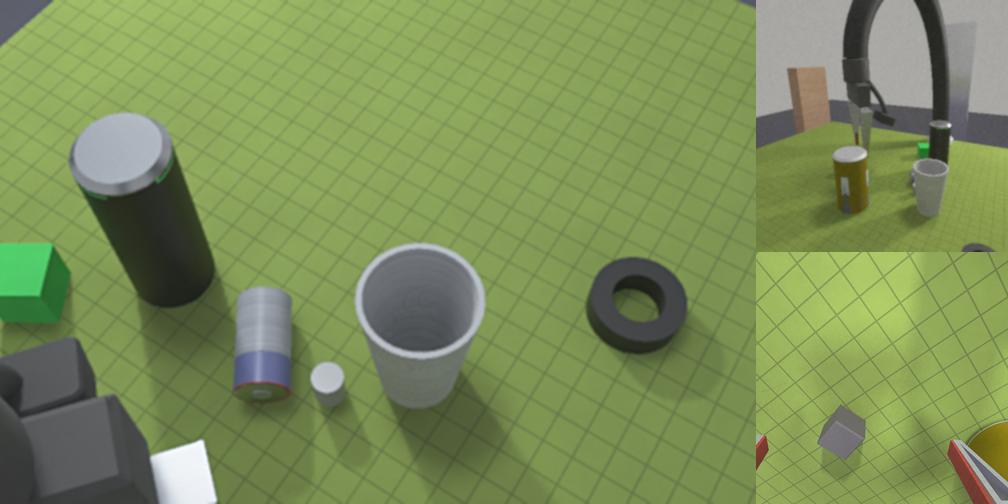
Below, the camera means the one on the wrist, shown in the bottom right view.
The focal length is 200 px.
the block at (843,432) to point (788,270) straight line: 10.8 centimetres
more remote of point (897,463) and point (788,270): Point (897,463)
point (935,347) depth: 13.9 centimetres
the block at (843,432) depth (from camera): 13.2 centimetres
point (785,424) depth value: 15.5 centimetres
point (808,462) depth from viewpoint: 17.0 centimetres
